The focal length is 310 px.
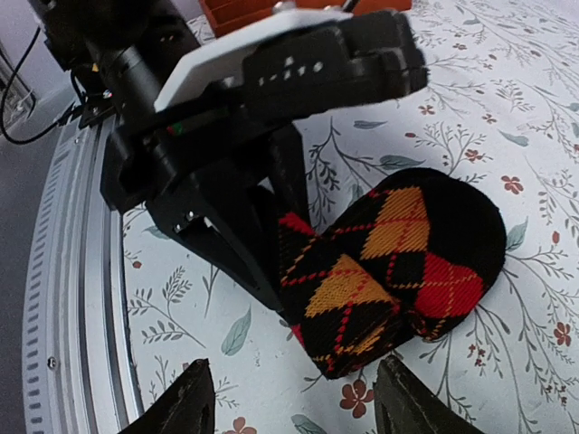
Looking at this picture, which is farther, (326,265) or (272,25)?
(326,265)

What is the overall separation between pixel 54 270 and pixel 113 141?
0.672ft

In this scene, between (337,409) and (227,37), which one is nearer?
(227,37)

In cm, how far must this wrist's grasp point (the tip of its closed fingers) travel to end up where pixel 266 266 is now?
5.0

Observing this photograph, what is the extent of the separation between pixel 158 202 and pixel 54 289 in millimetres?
169

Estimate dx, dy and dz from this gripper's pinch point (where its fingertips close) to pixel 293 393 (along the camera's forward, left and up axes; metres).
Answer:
(0.046, 0.000, -0.039)

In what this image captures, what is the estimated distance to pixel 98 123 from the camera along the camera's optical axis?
33.7 centimetres

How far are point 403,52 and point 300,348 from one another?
0.465 ft

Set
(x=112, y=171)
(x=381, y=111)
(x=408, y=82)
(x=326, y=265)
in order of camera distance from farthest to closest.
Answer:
(x=381, y=111) → (x=326, y=265) → (x=112, y=171) → (x=408, y=82)

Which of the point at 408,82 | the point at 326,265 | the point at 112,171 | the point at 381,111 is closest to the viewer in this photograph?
the point at 408,82

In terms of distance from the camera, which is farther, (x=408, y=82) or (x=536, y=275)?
(x=536, y=275)

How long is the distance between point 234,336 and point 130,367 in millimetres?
75

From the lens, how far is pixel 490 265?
0.449 ft

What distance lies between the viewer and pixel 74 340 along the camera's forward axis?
0.176 metres

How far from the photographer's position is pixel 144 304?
184mm

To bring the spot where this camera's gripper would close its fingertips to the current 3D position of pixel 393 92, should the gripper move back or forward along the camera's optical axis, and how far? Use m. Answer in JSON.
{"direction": "back", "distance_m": 0.027}

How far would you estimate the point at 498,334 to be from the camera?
130 millimetres

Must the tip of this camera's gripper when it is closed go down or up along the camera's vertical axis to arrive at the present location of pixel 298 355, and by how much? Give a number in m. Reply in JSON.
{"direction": "down", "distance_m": 0.021}

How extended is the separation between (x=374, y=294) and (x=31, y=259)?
315 mm

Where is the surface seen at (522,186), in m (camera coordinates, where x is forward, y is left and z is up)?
(0.172, -0.160, 0.020)

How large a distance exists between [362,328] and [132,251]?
0.177 meters

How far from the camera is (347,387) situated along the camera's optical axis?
0.136 meters

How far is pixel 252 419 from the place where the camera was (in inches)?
5.31

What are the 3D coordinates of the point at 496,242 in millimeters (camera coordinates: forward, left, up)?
(139, -109, -15)

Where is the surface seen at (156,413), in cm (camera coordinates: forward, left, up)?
(5.9, 3.3, -4.8)

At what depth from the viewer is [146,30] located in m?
0.118

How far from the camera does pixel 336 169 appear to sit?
212 mm
